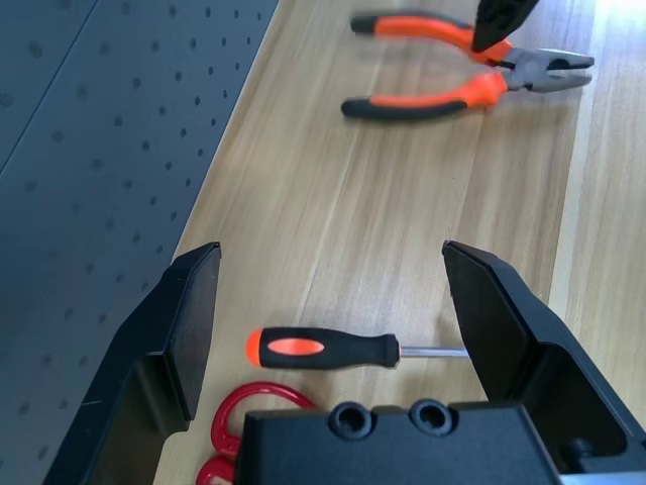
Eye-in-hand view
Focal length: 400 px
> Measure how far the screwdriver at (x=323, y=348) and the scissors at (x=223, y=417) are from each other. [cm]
My estimate is 7.4 cm.
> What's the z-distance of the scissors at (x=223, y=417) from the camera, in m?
About 0.238 m.
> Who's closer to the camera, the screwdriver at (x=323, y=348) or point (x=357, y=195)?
The screwdriver at (x=323, y=348).
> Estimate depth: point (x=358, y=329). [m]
It's roughly 0.240 m from the lens.
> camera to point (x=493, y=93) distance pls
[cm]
Close to 25.7 cm.
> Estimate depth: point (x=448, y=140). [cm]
Estimated at 26.6 cm.
